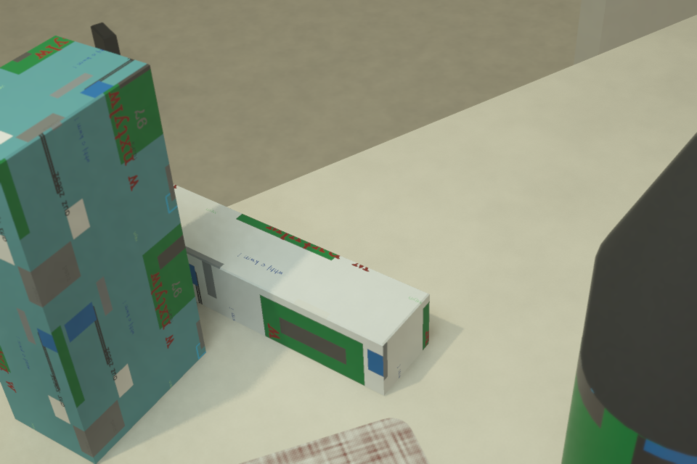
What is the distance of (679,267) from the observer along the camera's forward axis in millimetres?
258

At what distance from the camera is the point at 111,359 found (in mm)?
455

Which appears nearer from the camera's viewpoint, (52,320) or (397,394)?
(52,320)

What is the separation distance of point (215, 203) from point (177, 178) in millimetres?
1685

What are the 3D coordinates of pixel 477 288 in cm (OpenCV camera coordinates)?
(7.6, 3.3, 55.9)

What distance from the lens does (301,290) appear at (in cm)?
50.7

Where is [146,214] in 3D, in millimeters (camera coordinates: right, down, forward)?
(-94, -8, 443)

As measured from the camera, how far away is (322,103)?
8.047ft

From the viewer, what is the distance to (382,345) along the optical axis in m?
0.474

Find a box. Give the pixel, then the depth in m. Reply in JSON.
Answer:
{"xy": [303, 293], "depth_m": 0.505}

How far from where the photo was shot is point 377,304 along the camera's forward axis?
19.55 inches

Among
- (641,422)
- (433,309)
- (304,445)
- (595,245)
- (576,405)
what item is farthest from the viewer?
(595,245)

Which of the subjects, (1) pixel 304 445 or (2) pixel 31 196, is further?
(1) pixel 304 445

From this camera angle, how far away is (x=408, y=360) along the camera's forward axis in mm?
509

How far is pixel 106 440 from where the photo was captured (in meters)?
0.472

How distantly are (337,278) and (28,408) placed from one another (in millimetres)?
171

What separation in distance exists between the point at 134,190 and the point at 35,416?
0.445 feet

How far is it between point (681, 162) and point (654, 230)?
2.0cm
